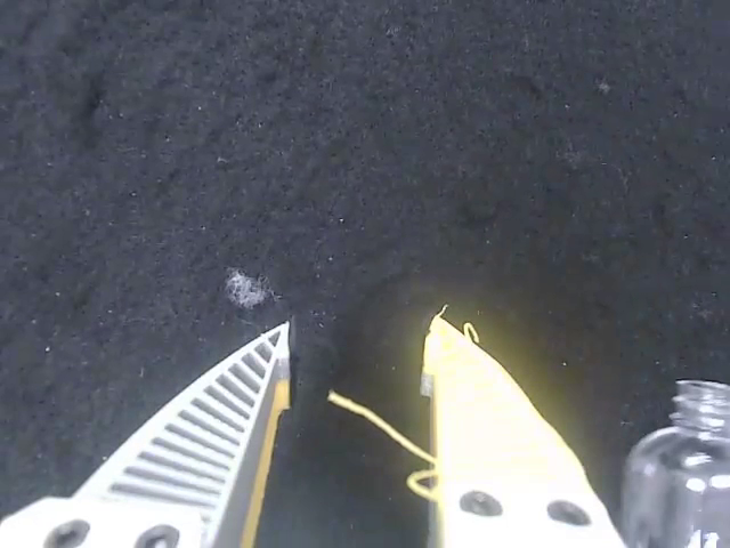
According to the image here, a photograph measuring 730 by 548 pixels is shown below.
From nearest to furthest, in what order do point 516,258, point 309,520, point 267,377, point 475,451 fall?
point 475,451 → point 267,377 → point 309,520 → point 516,258

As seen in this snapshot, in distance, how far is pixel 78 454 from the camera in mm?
143

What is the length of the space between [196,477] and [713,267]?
190mm

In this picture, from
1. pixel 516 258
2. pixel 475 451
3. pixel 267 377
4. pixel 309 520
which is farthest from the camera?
pixel 516 258

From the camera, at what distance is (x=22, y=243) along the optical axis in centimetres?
15.1

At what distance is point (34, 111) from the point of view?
15.8 cm

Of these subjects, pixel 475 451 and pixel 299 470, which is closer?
pixel 475 451

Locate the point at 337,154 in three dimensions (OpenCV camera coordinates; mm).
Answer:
(-4, -37, 171)

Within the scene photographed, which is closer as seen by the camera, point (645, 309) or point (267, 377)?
point (267, 377)

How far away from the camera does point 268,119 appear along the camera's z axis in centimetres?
17.0

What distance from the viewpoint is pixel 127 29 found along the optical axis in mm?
167

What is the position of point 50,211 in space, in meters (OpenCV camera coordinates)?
(-0.088, -0.016, 0.154)

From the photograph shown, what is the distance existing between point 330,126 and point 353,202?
0.027 metres

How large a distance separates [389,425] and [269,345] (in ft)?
0.190

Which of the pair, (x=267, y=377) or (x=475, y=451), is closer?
(x=475, y=451)

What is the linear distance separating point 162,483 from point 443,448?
46 millimetres

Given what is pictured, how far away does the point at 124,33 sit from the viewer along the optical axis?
16.7 centimetres

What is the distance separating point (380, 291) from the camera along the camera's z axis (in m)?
0.166

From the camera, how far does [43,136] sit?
0.515ft

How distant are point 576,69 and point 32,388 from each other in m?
0.209

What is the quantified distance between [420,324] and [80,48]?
13.8 centimetres

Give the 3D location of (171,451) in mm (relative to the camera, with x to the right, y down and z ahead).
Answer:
(-30, 31, 88)

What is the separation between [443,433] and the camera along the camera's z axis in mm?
92
